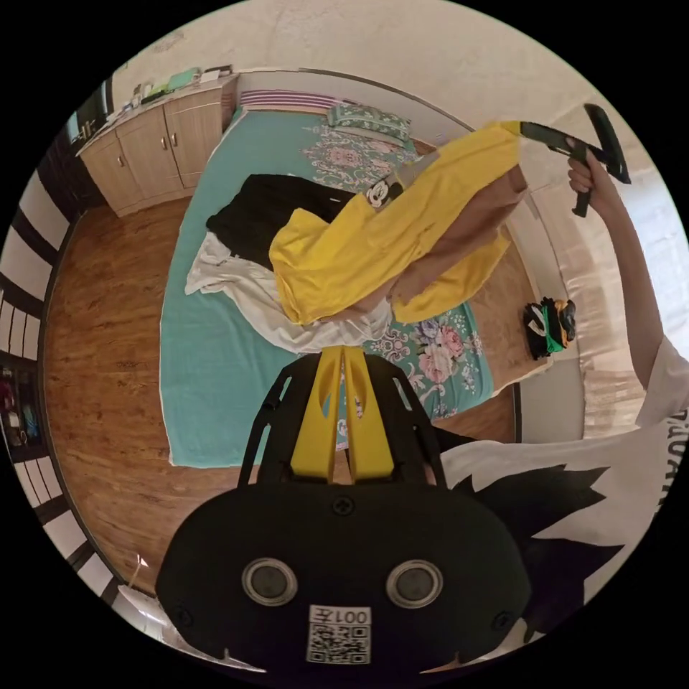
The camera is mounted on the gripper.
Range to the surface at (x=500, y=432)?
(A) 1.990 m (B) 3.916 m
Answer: A
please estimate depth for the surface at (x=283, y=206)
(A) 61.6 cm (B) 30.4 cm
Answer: A
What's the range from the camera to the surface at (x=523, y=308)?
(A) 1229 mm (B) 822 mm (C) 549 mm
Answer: A
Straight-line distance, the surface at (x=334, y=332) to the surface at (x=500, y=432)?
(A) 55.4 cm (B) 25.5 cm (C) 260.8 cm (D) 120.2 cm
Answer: C
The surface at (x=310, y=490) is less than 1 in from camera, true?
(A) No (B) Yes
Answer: A
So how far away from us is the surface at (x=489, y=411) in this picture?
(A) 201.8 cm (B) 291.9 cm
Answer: A
